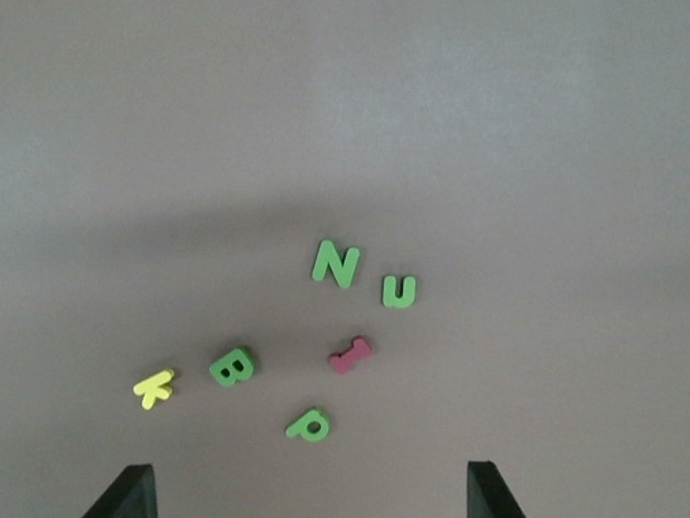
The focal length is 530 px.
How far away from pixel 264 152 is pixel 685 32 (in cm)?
30.2

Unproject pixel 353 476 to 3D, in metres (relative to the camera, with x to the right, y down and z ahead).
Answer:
(0.007, 0.179, 0.428)

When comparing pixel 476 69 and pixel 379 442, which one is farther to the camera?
pixel 379 442

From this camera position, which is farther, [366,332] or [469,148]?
[366,332]

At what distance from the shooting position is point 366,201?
38.9 cm

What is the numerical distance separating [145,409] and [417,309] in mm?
228

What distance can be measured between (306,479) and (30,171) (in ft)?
1.05

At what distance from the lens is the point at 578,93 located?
372 millimetres

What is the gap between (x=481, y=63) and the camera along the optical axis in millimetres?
371

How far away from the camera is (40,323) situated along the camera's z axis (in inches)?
16.16

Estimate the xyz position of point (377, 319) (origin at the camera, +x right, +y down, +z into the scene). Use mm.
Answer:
(25, 46, 405)

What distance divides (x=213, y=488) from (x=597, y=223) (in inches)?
14.55

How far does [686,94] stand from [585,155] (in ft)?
0.26

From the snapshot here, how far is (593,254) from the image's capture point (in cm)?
39.2

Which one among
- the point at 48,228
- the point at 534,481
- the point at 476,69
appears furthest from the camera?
the point at 534,481

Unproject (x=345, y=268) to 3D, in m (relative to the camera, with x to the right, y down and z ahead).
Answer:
(0.000, 0.007, 0.392)

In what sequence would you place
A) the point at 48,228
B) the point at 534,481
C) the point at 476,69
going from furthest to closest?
the point at 534,481 > the point at 48,228 > the point at 476,69

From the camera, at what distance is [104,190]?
391 mm

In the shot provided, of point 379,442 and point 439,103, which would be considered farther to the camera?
point 379,442

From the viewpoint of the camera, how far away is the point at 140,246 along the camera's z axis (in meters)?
0.40

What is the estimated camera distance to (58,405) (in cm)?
42.2

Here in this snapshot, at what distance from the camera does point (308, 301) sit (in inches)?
15.88

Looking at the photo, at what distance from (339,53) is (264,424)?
287 mm
